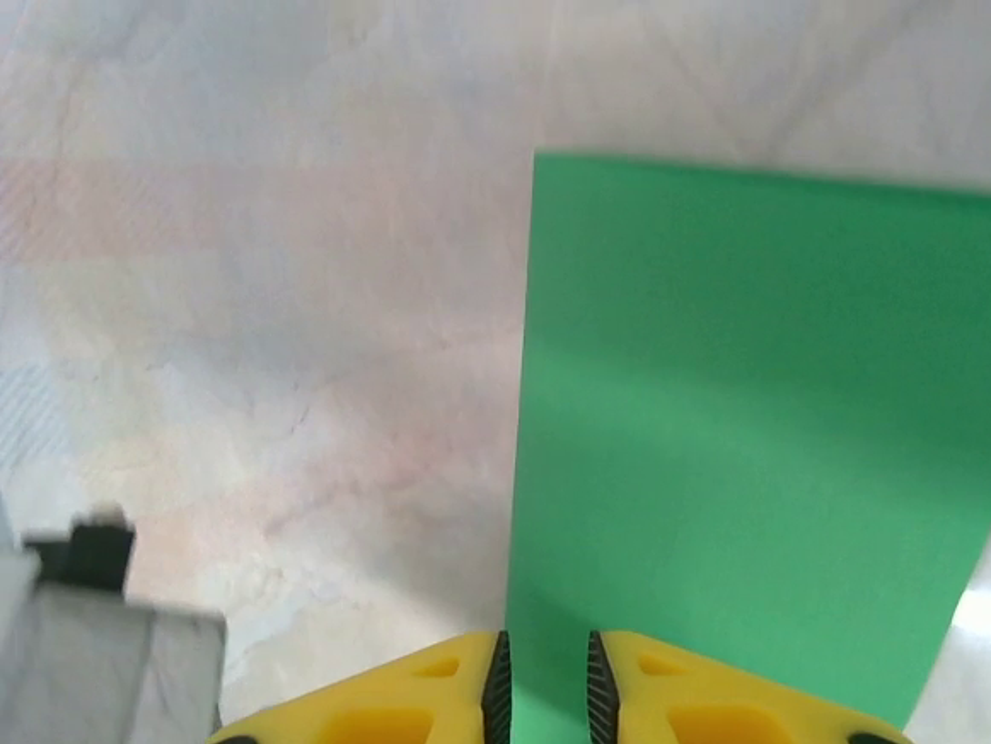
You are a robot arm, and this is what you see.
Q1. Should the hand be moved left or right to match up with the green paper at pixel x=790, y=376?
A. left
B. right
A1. B

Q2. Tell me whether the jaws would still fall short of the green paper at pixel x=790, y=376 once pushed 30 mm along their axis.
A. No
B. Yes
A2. B

